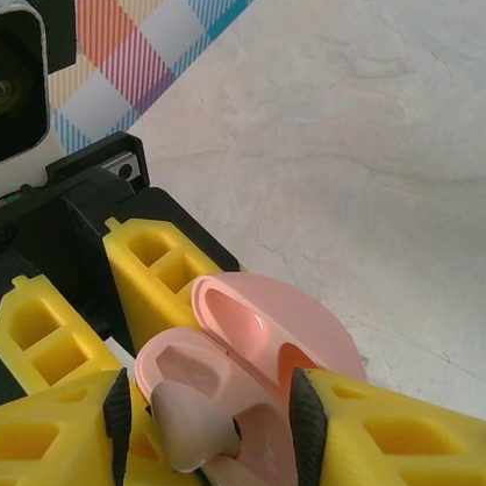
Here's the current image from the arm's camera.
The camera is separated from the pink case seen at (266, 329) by 10 centimetres.
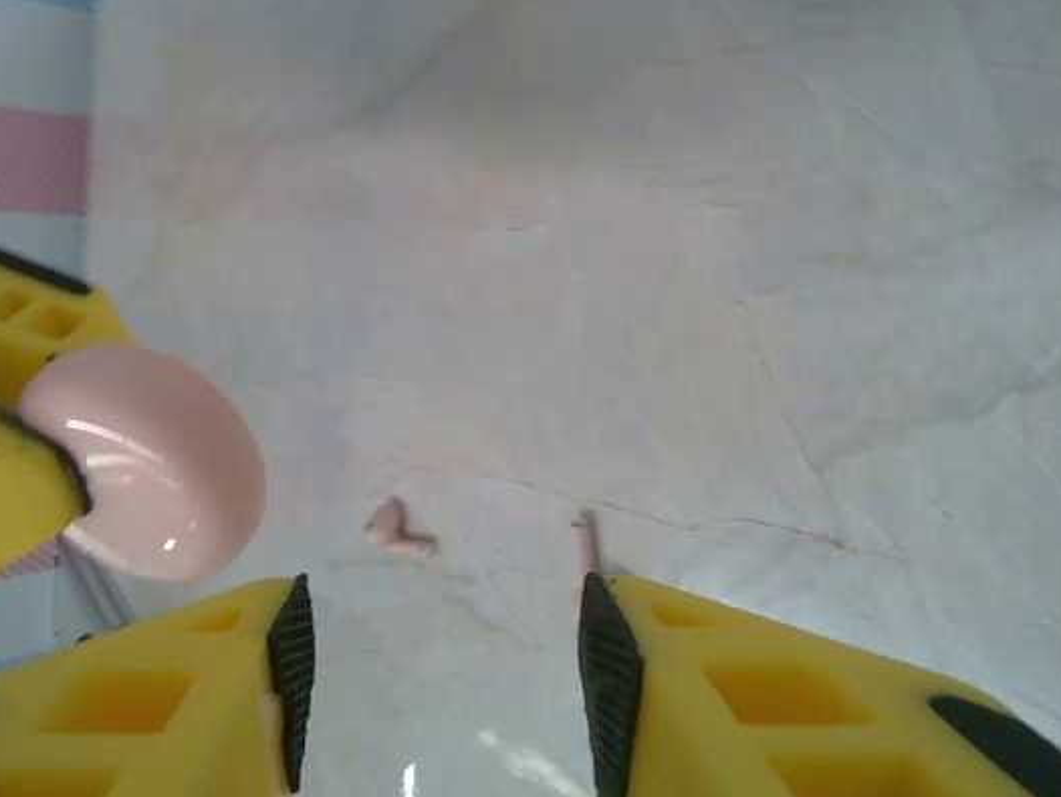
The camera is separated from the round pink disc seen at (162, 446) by 13 centimetres.
